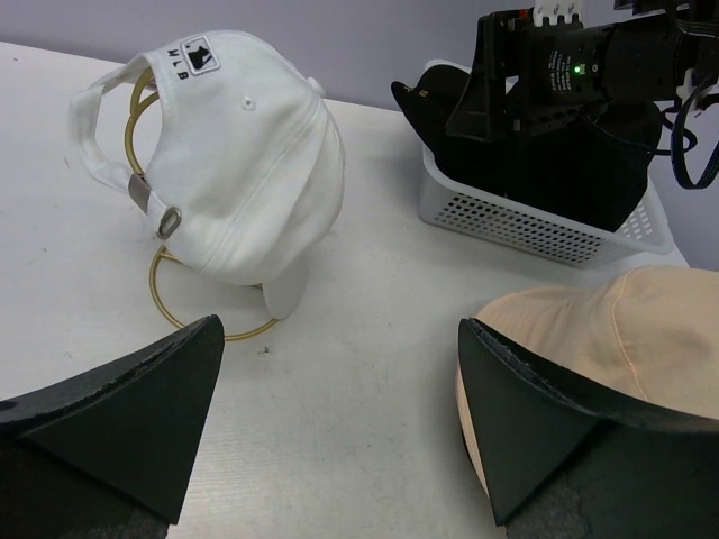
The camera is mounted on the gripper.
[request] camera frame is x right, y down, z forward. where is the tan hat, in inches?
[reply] 6.9, 1.5, 10.7
